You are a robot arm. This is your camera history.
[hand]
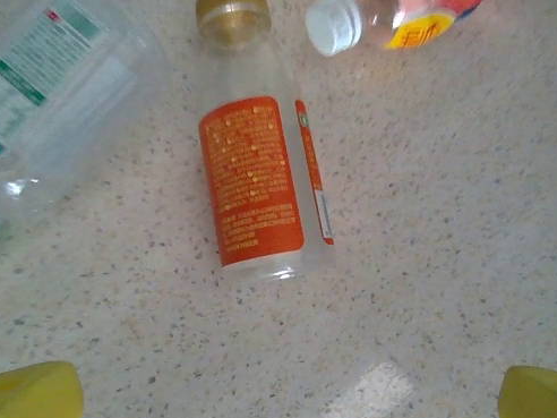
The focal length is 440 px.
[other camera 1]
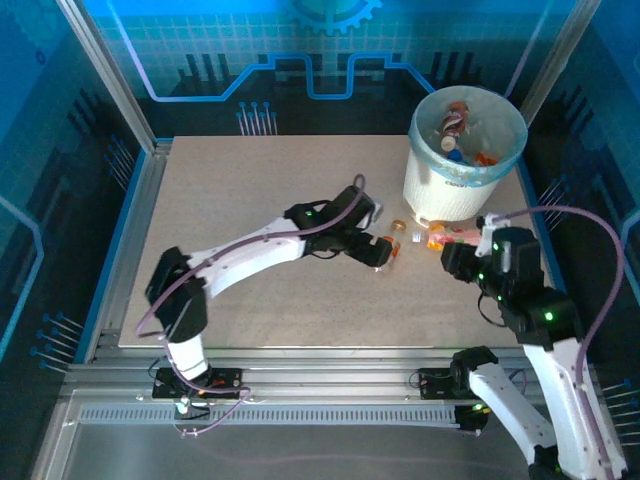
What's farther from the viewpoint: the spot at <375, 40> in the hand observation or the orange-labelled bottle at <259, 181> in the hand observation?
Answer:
The spot at <375, 40> in the hand observation.
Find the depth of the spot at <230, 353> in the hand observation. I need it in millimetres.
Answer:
~245 mm.
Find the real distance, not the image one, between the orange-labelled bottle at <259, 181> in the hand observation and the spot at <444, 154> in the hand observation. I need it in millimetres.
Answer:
~153 mm.
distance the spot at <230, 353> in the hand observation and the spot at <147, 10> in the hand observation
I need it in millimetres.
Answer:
~207 mm.
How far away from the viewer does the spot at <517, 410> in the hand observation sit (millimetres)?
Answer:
~84 mm.
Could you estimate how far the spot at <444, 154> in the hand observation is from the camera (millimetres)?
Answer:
~295 mm.
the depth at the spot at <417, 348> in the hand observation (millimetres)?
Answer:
~269 mm.
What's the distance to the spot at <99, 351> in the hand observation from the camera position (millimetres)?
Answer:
~231 mm.
